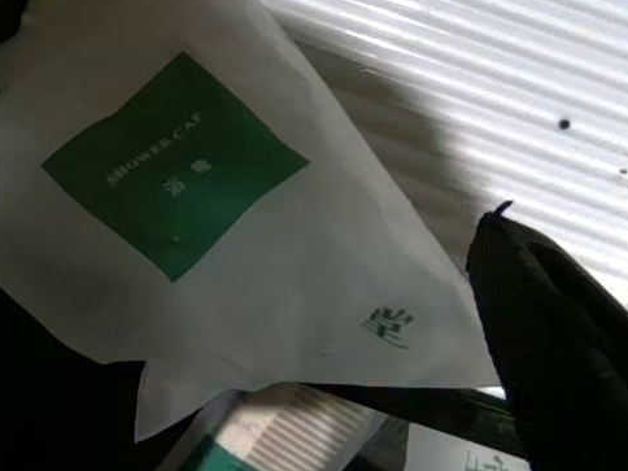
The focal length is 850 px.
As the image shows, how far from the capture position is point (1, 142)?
0.132m

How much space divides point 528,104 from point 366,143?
0.029 meters

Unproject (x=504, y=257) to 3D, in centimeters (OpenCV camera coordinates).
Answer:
(2.5, 0.3, 12.7)

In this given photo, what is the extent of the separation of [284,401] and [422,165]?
7.5 cm

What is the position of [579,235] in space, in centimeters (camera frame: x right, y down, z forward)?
(4.6, 0.0, 16.7)

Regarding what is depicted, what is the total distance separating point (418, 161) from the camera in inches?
6.27

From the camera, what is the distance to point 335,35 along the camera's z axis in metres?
0.154

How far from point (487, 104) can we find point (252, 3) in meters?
0.047

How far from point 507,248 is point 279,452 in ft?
0.337

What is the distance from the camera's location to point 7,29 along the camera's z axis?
14.2 cm

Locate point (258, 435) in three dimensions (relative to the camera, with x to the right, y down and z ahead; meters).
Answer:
(-0.014, 0.048, 0.207)

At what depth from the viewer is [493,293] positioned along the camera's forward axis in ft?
0.421

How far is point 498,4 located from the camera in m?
0.159

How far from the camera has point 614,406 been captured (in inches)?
3.89

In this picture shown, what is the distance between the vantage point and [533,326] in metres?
0.116

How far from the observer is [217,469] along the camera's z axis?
0.206 meters
